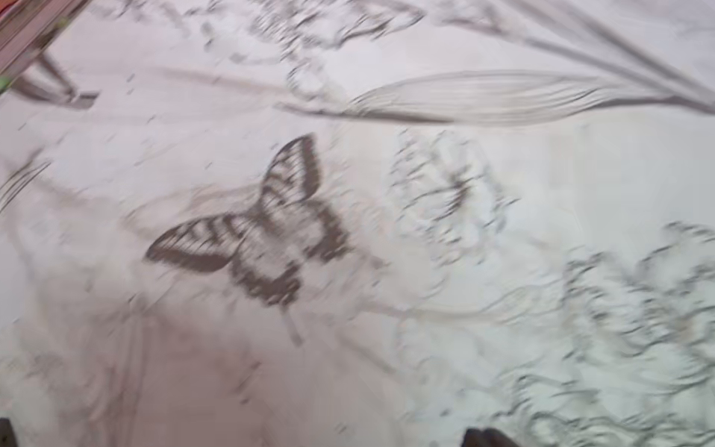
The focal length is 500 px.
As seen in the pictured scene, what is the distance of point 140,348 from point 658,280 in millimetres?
209

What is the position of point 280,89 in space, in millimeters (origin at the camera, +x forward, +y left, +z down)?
(240, 38, -62)

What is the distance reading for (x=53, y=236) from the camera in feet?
0.580

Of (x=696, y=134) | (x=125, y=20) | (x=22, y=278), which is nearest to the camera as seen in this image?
(x=22, y=278)

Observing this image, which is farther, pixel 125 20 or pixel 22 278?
pixel 125 20

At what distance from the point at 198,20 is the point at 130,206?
11.1 cm

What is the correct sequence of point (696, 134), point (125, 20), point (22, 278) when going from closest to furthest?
point (22, 278)
point (125, 20)
point (696, 134)

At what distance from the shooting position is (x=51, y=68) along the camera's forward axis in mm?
210

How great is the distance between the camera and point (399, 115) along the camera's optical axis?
0.251 m

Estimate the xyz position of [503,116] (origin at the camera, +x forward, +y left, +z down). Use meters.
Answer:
(0.266, -0.068, -0.051)

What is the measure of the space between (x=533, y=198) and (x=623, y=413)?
0.083 meters

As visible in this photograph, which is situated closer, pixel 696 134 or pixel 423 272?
pixel 423 272

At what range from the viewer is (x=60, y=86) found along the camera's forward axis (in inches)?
8.17

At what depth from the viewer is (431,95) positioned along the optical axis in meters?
0.262

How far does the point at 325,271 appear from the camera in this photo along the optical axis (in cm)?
20.3

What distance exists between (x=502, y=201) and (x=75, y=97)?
19.8 cm

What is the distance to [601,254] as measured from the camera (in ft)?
0.793

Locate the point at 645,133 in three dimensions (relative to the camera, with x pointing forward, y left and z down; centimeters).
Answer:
(28.4, -13.6, -4.4)

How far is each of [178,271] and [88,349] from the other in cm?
4.1

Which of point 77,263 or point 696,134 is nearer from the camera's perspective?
point 77,263

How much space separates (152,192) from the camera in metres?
0.197

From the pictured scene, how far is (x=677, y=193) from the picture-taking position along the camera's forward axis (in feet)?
0.884

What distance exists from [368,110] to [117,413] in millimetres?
164
